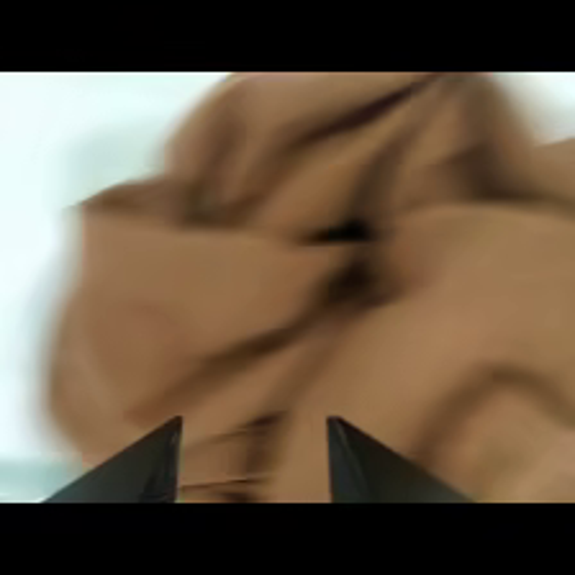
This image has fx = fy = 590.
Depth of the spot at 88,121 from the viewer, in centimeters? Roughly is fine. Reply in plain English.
The distance from the camera to the spot at 88,121 is 29 centimeters.

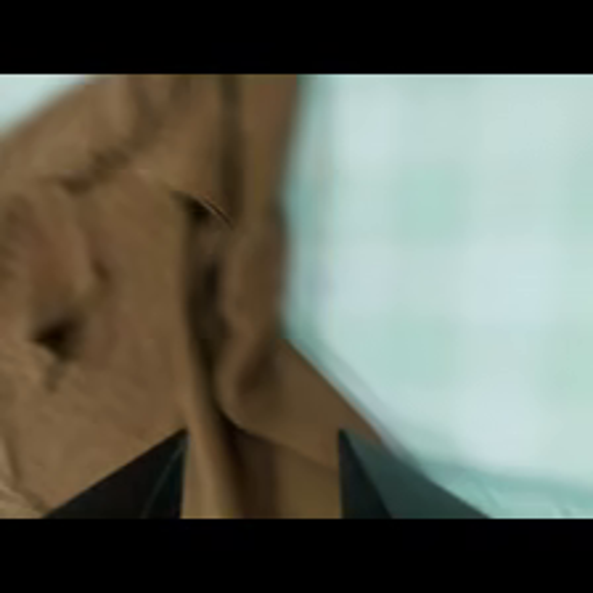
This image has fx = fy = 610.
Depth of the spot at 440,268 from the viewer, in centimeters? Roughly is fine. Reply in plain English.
The distance from the camera to the spot at 440,268 is 29 centimeters.

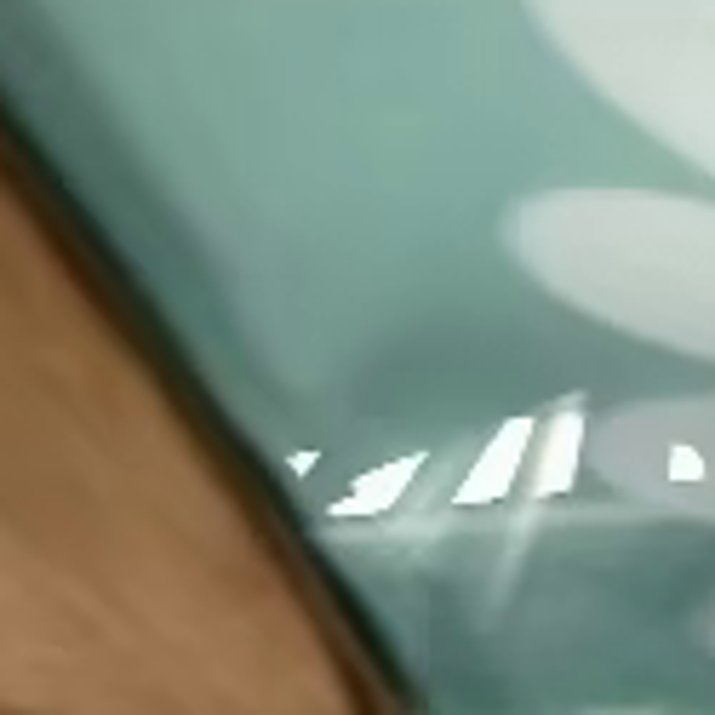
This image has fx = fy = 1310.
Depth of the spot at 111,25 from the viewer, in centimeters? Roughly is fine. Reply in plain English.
The distance from the camera to the spot at 111,25 is 13 centimeters.

